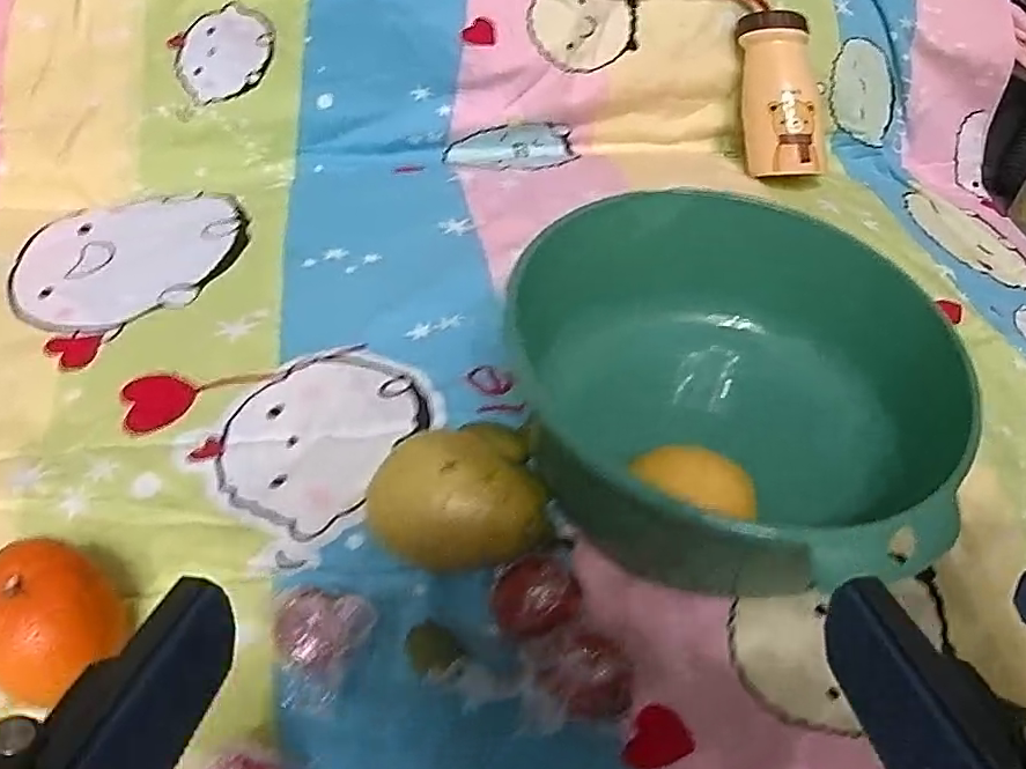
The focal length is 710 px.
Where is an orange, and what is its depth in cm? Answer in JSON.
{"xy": [45, 618], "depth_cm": 18.6}
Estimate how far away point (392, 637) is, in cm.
24.7
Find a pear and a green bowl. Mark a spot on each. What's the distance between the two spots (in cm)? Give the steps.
Pear: pixel (450, 500), depth ≈ 24.0 cm
Green bowl: pixel (884, 319), depth ≈ 33.0 cm
Gap in the image plane ≈ 21.8 cm
Depth gap = 33.0 − 24.0 = 9.0 cm
Distance = √(gap in the image plane² + depth gap²) = √(21.8² + 9.0²) = 23.6 cm
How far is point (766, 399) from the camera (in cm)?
35.7
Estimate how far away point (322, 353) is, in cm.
35.0
